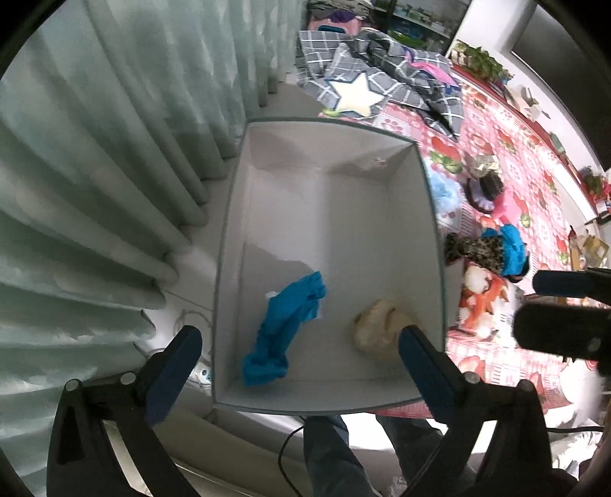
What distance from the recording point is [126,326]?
581mm

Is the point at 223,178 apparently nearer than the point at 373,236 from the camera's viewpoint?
No

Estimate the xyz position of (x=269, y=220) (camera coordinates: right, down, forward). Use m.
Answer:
(-0.039, -0.051, 0.293)

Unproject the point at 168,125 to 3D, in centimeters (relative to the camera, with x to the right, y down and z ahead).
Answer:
(-39.0, -40.2, 53.3)

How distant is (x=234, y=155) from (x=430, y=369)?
1073 mm

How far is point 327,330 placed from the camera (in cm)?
26.1

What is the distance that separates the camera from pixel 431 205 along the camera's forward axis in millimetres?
212

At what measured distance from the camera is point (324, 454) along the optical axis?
1.280 feet

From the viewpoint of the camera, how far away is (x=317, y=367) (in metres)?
0.25

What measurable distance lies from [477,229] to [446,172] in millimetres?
115

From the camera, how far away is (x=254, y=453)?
52.4 centimetres

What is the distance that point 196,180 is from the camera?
0.74 meters

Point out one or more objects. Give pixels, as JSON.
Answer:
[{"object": "red patterned mat", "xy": [508, 160]}]

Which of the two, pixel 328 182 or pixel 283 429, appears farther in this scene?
pixel 283 429

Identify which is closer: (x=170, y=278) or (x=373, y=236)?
(x=373, y=236)

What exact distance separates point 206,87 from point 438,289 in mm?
787

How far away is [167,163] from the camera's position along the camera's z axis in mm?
533

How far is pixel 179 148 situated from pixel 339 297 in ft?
2.10
